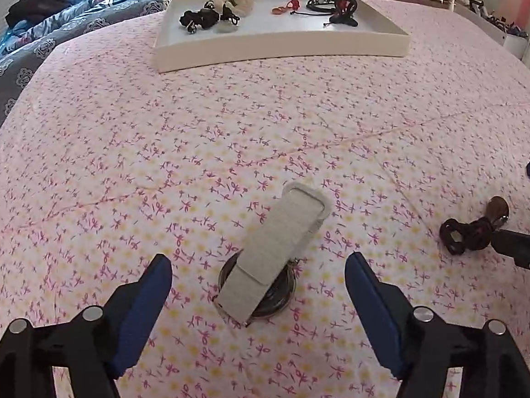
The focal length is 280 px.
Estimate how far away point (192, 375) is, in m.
0.126
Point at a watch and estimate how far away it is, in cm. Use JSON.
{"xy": [272, 251], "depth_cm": 13.4}
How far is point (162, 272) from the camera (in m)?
0.103
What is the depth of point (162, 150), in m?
0.226
